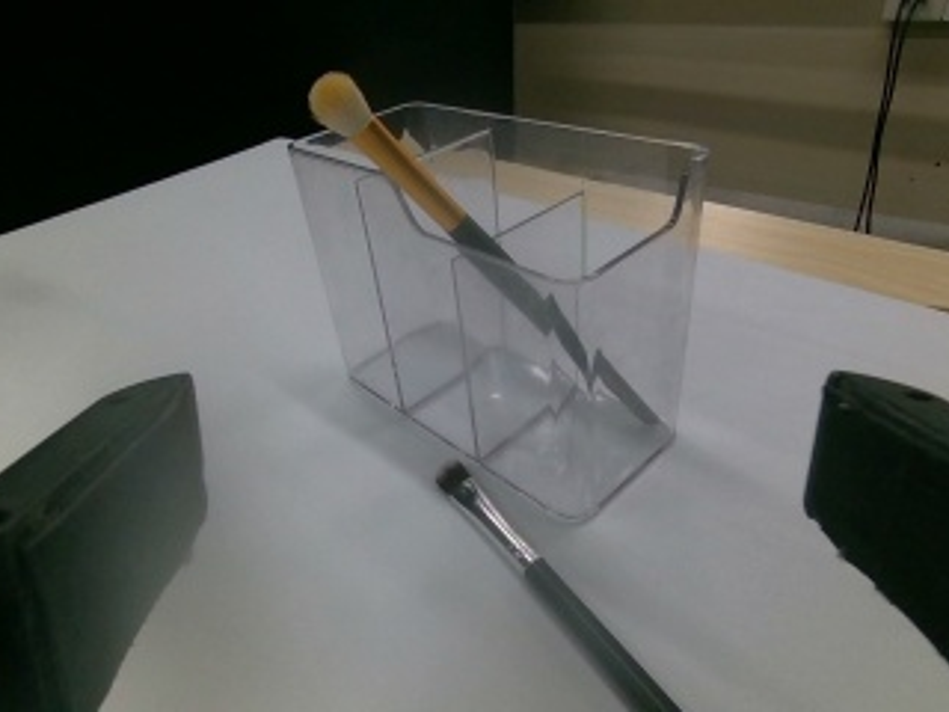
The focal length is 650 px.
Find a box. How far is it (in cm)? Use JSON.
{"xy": [514, 339], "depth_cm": 17.2}
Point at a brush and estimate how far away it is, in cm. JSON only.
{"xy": [336, 99], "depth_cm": 14.7}
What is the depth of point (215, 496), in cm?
22.5
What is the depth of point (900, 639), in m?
0.155
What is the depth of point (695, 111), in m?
1.402
